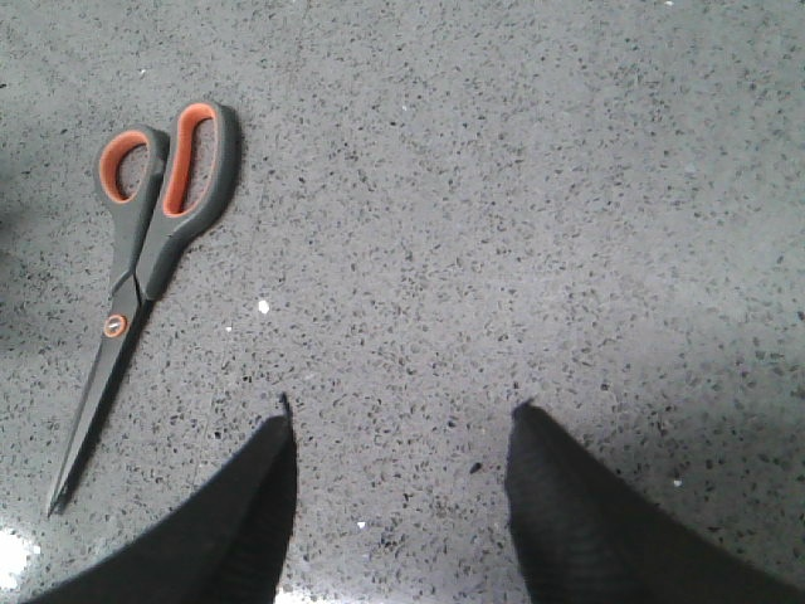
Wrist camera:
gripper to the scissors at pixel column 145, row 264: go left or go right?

left

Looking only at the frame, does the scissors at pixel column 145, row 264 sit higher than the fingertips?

yes

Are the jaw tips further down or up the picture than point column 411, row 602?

up

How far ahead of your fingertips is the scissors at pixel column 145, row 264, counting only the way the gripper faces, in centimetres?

17.3 centimetres

